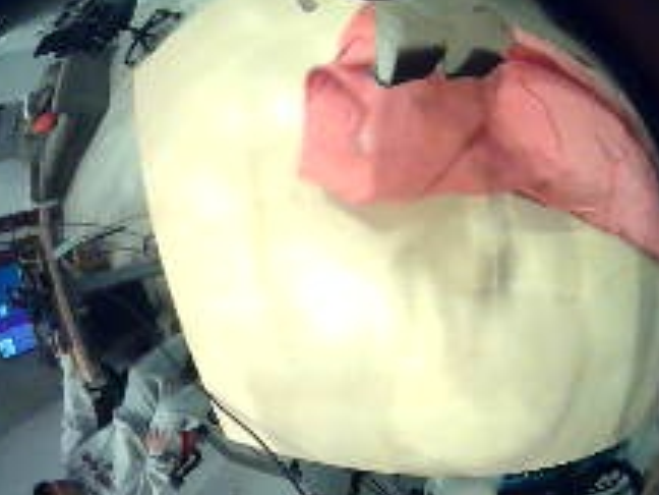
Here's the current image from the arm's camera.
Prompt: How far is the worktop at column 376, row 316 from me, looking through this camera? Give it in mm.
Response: 215 mm

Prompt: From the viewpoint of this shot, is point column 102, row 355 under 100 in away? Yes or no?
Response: Yes

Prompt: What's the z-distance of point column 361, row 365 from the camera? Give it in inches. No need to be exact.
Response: 9 in

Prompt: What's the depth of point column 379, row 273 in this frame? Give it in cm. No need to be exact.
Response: 21 cm

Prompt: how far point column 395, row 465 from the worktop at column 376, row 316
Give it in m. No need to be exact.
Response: 0.22 m

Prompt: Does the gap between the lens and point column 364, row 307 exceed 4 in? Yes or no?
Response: Yes

